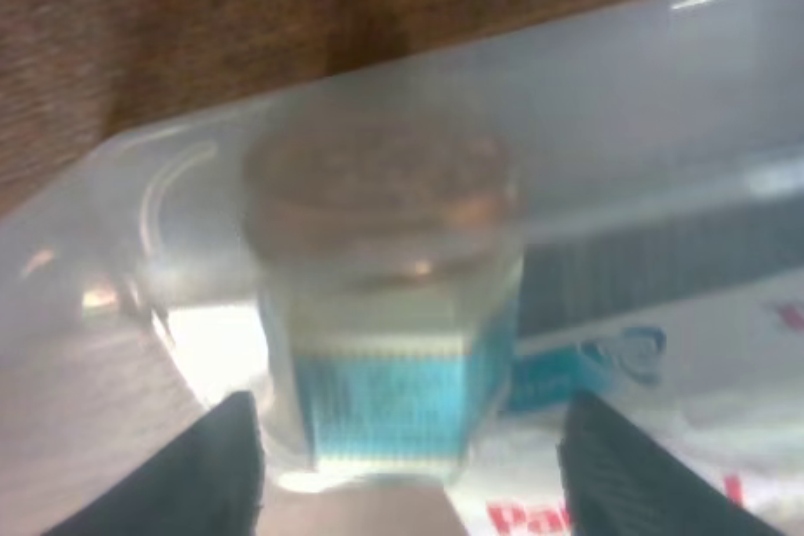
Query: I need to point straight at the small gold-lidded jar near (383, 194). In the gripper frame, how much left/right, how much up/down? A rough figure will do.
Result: Left: 1 cm, up: 3 cm.
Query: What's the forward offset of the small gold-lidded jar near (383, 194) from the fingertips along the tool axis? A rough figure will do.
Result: 3 cm.
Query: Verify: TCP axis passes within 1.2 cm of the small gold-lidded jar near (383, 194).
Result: No.
